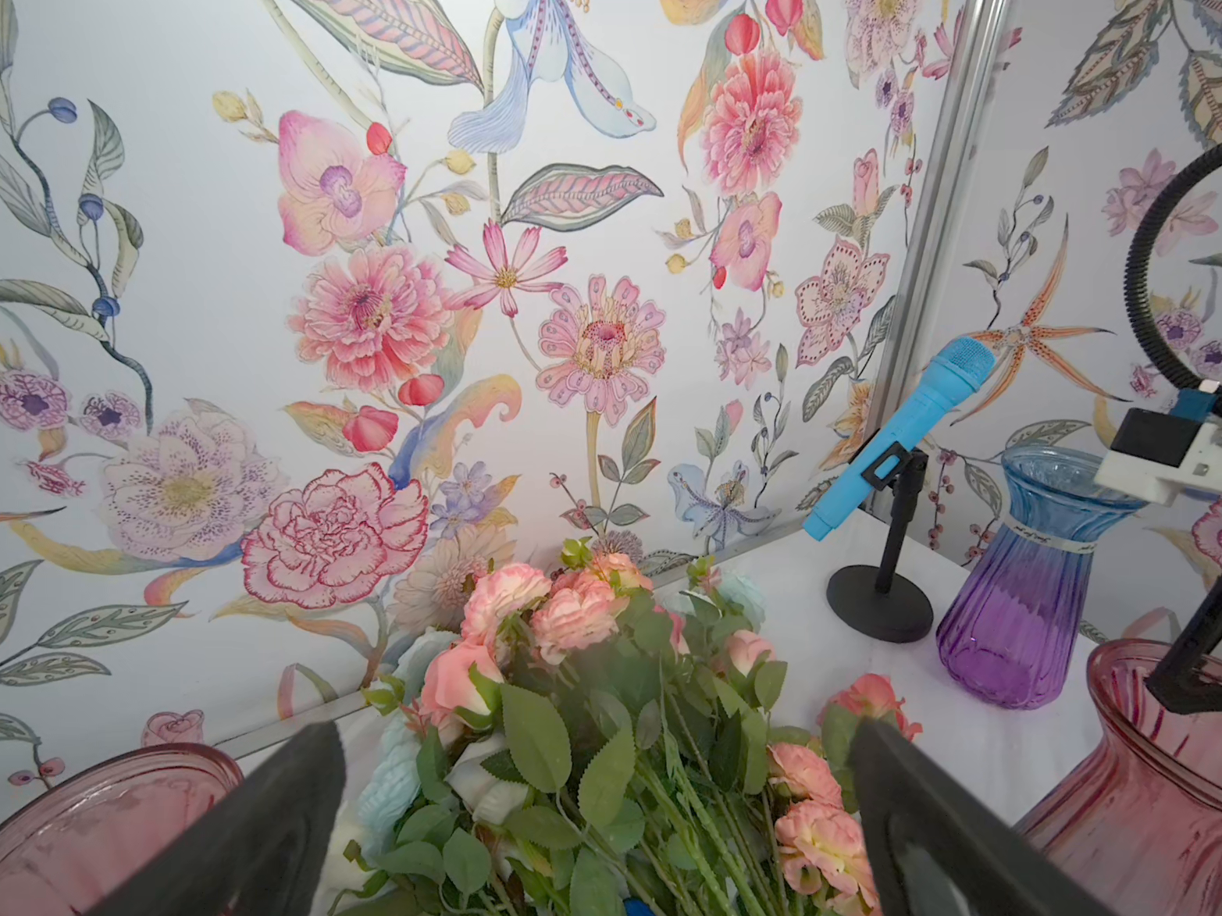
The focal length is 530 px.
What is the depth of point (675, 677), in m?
0.479
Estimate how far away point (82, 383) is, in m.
0.351
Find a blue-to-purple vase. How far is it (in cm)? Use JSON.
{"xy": [1024, 601], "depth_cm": 47.0}
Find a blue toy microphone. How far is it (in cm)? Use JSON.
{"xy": [902, 438], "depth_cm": 51.7}
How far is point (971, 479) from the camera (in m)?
0.725
